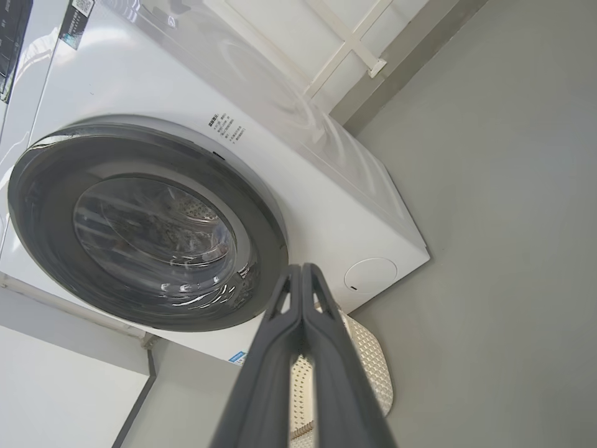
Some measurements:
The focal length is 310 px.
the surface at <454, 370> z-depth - 48 centimetres
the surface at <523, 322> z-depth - 44 centimetres
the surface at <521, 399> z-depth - 39 centimetres
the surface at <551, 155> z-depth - 52 centimetres
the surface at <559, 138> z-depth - 52 centimetres
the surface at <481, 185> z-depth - 60 centimetres
